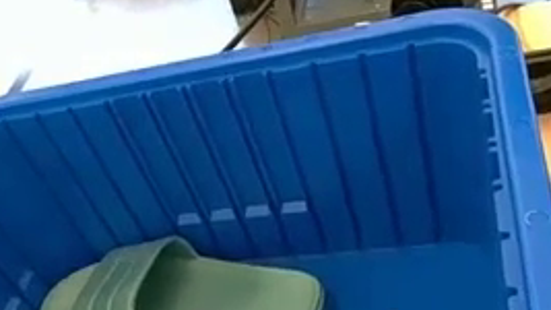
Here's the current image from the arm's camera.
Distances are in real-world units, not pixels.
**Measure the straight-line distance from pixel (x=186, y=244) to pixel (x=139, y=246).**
Roughly 41 mm in a straight line.

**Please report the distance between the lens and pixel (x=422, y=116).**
Pixel (x=422, y=116) sits about 473 mm away.

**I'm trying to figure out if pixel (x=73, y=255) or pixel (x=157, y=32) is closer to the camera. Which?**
pixel (x=73, y=255)

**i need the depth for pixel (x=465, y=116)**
That's 458 mm.

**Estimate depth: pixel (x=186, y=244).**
It's roughly 573 mm from the lens.

